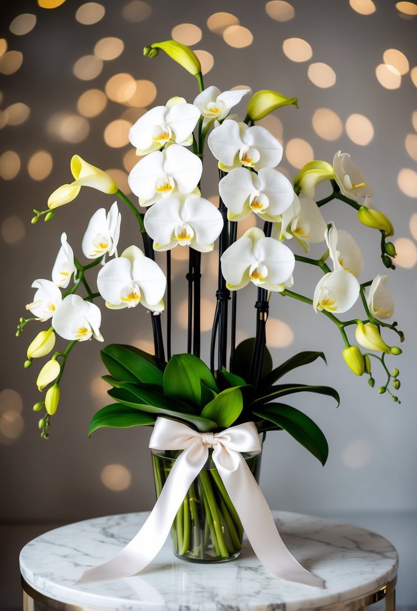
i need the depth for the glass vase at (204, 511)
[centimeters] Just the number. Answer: 115.5
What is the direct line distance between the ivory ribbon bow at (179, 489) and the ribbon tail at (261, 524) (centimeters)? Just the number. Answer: 10.8
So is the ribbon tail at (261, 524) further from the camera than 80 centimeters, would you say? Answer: yep
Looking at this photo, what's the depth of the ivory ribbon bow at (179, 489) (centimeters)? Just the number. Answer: 112.7
